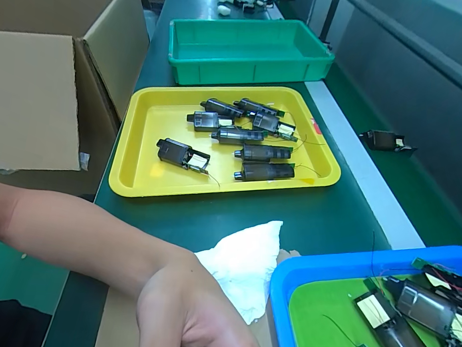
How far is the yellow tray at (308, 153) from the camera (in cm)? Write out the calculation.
Edge pixels: (109, 174), (337, 162)
Actual size ≈ 39.2 cm
Size in pixels = √((337 − 109)² + (174 − 162)²) = 228 px
Focal length ≈ 240 px
Depth = focal length × actual size ÷ size in pixels = 240 × 39.2 ÷ 228 = 41.3 cm
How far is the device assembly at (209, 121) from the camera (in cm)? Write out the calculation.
Edge pixels: (186, 120), (232, 120)
Actual size ≈ 8.4 cm
Size in pixels = 232 − 186 = 46 px
Depth = focal length × actual size ÷ size in pixels = 240 × 8.4 ÷ 46 = 43.8 cm
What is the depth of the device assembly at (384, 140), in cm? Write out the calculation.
Edge pixels: (366, 143), (416, 148)
Actual size ≈ 9.5 cm
Size in pixels = √((416 − 366)² + (148 − 143)²) = 50 px
Depth = focal length × actual size ÷ size in pixels = 240 × 9.5 ÷ 50 = 45.6 cm
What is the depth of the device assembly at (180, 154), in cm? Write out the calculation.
Edge pixels: (156, 145), (208, 163)
Actual size ≈ 8.9 cm
Size in pixels = √((208 − 156)² + (163 − 145)²) = 55 px
Depth = focal length × actual size ÷ size in pixels = 240 × 8.9 ÷ 55 = 38.8 cm
